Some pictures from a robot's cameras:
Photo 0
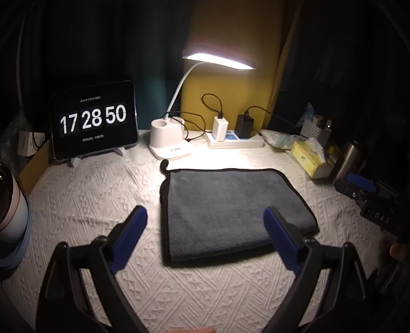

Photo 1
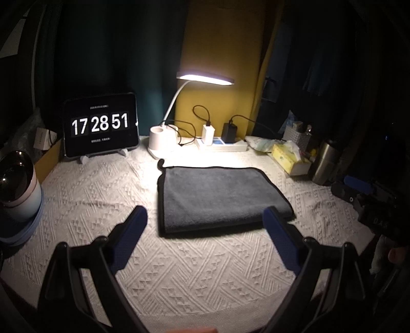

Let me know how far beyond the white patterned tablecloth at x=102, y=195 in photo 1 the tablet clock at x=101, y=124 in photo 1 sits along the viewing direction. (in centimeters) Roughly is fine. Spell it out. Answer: ten centimetres
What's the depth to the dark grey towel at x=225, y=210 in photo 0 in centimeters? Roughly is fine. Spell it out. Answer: twenty-eight centimetres
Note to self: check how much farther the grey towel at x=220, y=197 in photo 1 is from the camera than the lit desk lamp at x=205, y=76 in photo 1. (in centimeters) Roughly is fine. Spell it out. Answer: seven centimetres
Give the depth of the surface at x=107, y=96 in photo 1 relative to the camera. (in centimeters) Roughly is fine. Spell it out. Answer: thirty-nine centimetres
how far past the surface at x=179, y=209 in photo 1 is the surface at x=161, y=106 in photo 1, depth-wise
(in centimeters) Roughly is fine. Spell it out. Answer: twenty-one centimetres
